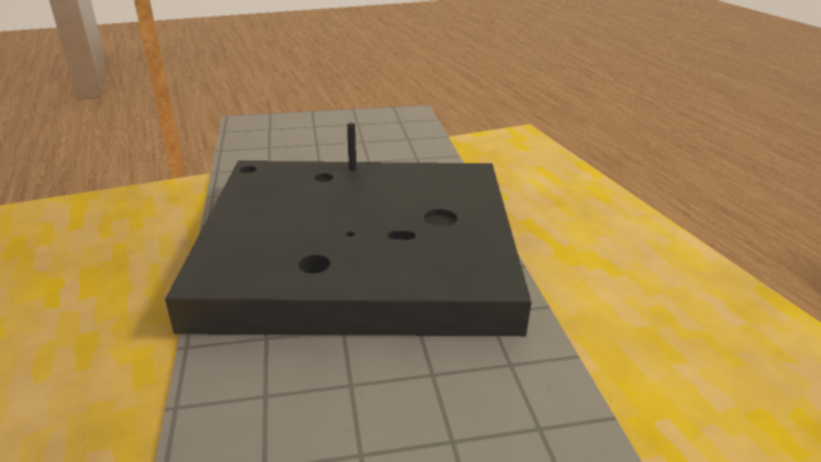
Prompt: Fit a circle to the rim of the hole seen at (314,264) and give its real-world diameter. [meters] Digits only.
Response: 0.020

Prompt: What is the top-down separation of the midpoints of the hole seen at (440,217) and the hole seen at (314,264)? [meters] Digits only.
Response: 0.099

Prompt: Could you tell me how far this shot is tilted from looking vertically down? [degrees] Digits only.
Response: 58

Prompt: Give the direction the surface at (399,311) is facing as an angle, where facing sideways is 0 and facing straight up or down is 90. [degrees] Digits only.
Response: 0

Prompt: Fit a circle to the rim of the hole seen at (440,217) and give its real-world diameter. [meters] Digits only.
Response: 0.024

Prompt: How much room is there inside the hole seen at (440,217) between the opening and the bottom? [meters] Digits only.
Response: 0.005

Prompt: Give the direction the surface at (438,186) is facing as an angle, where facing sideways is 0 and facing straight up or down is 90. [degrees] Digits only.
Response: 90

